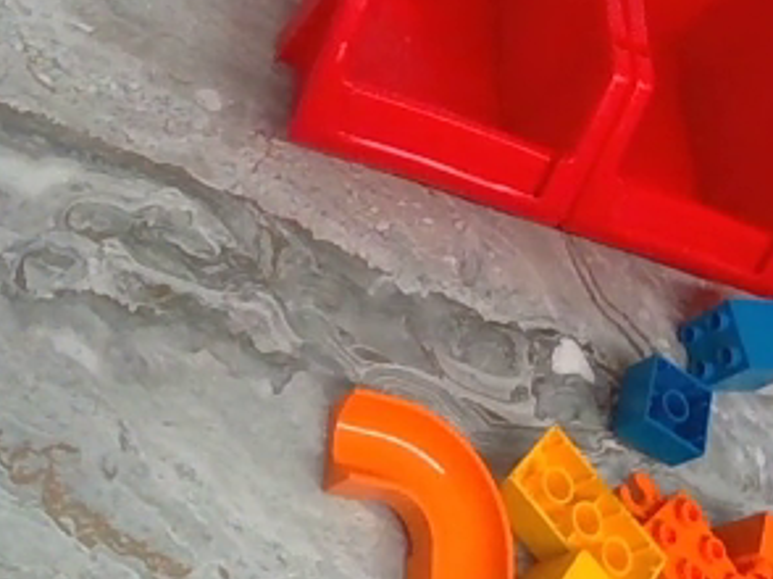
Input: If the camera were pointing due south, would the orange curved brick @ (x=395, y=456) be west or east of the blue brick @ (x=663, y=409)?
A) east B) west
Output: A) east
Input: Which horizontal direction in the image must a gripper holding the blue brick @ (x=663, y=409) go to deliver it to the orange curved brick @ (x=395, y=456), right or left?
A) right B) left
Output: B) left
